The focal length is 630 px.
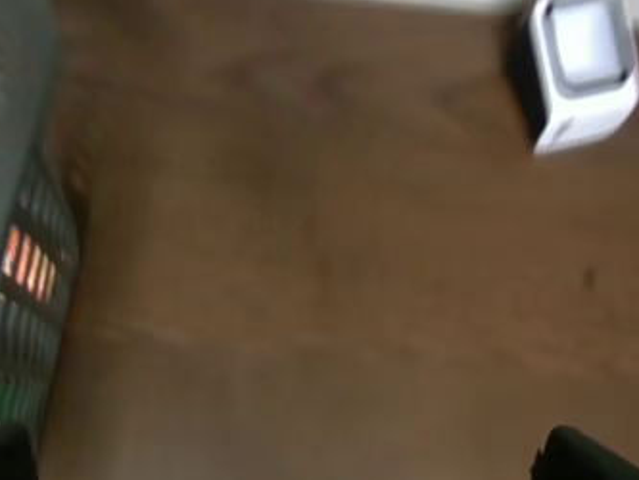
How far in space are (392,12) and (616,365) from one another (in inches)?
15.22

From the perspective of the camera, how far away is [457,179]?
579 millimetres

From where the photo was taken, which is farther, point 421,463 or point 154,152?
point 154,152

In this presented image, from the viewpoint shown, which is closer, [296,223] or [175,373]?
[175,373]

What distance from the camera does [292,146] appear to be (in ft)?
1.863

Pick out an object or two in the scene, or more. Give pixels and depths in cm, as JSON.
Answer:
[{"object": "small white scanner", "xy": [580, 64], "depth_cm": 54.3}]

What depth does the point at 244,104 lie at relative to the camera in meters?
0.574

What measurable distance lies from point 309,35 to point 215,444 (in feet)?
1.259

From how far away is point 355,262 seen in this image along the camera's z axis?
544 mm

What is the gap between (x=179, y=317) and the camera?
0.511 metres

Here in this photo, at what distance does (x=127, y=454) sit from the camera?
476mm

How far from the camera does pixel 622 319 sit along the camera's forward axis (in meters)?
0.560

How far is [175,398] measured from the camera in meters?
0.492

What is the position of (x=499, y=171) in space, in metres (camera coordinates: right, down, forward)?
(0.165, -0.063, 0.587)

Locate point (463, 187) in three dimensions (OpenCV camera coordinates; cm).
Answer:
(13.0, -4.8, 57.8)

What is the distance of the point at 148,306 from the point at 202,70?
8.93 inches

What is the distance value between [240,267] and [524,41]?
32.6 cm
